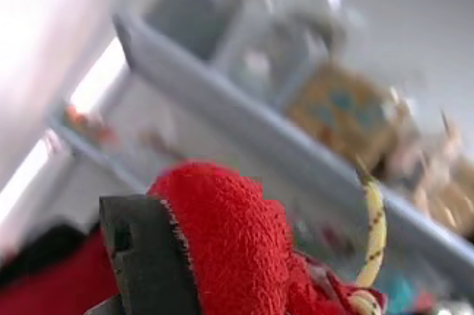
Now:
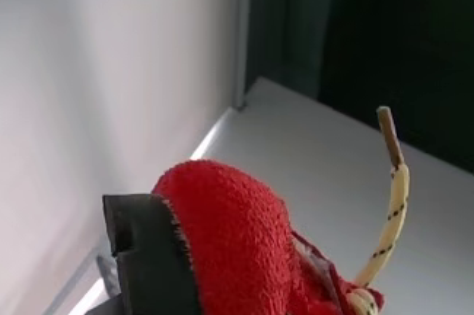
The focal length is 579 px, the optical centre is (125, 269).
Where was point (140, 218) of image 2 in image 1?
on the gripper
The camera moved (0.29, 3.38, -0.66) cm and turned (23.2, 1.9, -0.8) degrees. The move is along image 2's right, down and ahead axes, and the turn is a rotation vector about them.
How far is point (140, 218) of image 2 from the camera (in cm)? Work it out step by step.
In image 1: it moves with the camera, so can't triangulate
Estimated depth: about 8.5 cm
